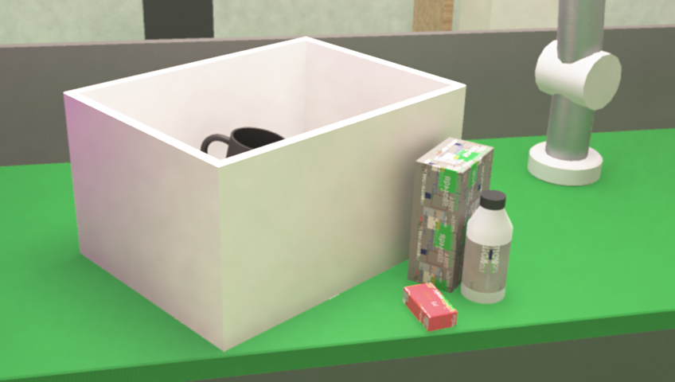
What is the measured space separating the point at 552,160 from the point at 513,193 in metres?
0.093

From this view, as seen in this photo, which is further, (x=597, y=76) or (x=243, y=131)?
(x=597, y=76)

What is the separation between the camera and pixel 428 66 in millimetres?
1652

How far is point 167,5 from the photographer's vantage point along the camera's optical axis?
10.027 feet

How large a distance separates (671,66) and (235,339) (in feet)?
3.838

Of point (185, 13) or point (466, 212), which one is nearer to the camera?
point (466, 212)

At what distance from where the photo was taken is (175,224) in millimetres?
976

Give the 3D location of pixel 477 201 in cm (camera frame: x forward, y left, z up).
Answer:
(110.2, -17.2, -1.3)

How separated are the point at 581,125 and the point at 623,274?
310mm

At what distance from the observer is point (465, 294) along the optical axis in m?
1.094

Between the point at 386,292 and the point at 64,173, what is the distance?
23.24 inches

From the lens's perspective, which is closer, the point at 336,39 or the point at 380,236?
the point at 380,236

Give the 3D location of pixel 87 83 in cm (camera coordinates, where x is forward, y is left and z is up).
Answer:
(152.8, 42.8, 18.4)

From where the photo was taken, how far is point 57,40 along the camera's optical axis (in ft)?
14.258

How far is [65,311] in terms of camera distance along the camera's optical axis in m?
1.042

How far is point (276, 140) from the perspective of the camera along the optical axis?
121.9cm

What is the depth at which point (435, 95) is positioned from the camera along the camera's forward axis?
1.106 meters
